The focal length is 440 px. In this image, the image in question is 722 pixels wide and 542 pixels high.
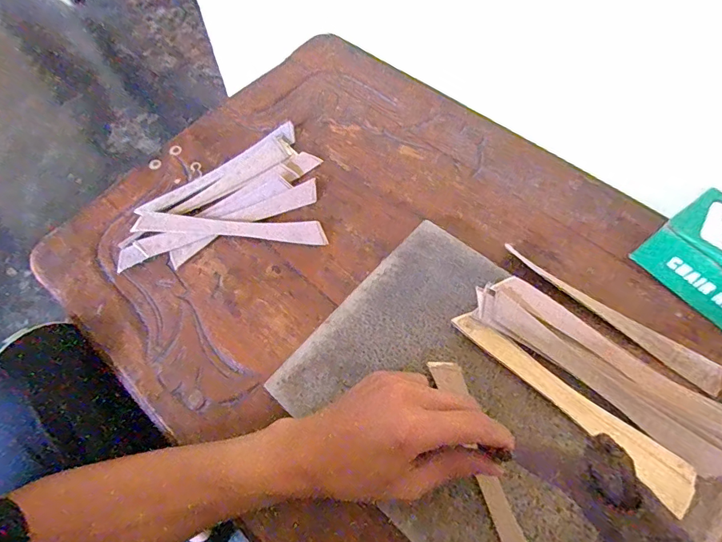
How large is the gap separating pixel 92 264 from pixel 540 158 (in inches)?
18.72

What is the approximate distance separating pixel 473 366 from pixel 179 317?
0.852 ft

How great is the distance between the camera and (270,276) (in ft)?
1.33

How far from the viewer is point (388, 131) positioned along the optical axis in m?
0.49

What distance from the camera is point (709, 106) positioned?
0.75 m

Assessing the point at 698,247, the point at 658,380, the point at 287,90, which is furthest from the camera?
the point at 287,90

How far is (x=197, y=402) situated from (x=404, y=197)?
27.4cm

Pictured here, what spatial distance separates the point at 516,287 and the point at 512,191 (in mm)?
127

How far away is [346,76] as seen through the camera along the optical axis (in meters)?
0.54

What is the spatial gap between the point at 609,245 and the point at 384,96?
0.29 metres

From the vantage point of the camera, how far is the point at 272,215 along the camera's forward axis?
430 mm

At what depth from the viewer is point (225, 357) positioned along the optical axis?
1.219 feet

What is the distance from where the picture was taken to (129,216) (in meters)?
0.43

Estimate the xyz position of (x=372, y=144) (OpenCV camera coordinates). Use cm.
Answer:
(1.1, -13.8, 48.1)

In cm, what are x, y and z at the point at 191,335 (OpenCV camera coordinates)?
(-15.3, 5.8, 38.0)

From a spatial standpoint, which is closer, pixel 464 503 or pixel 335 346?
pixel 464 503

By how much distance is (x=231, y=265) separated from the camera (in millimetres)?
410

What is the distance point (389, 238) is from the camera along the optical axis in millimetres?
426

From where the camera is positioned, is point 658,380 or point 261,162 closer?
point 658,380

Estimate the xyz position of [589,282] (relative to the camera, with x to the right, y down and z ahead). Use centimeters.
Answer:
(20.0, 1.0, 41.1)

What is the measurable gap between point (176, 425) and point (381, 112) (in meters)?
0.39

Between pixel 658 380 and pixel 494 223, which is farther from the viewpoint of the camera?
pixel 494 223

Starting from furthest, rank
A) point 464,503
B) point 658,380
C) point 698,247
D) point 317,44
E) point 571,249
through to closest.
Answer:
point 317,44 → point 571,249 → point 698,247 → point 658,380 → point 464,503
